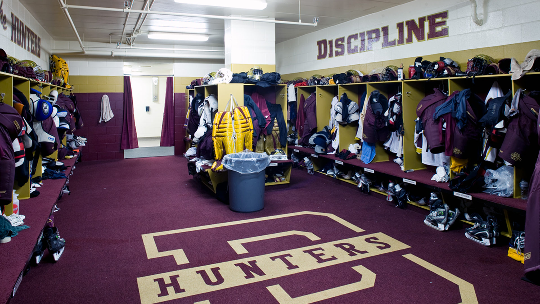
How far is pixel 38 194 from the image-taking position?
3785 mm

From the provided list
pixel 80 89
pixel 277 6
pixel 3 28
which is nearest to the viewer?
pixel 3 28

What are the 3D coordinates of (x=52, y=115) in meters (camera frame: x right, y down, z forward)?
(-2.70, -0.45, 4.67)

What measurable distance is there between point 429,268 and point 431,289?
0.39 metres

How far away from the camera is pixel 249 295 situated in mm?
2654

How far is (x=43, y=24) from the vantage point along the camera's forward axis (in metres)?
7.29

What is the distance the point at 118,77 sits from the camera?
963cm

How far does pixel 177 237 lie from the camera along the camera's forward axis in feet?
12.6

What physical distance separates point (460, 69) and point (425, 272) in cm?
289

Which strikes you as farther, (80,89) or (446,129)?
(80,89)

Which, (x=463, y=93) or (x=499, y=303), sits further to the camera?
(x=463, y=93)

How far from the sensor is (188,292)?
2699 mm

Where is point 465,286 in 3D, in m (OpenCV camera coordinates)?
(1.44, 0.98, 2.76)

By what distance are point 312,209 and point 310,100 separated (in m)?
2.88

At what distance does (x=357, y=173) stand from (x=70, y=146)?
554cm

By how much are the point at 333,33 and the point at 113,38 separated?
5244mm

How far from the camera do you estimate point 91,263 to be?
321cm

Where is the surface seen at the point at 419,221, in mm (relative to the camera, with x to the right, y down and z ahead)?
(1723, 799, 4332)

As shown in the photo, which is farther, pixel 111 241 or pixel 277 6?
pixel 277 6

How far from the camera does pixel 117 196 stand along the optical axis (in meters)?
5.62

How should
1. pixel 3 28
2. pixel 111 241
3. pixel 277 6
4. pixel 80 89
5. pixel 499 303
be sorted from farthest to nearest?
pixel 80 89, pixel 277 6, pixel 3 28, pixel 111 241, pixel 499 303

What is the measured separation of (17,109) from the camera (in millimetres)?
3367

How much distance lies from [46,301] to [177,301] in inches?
34.6
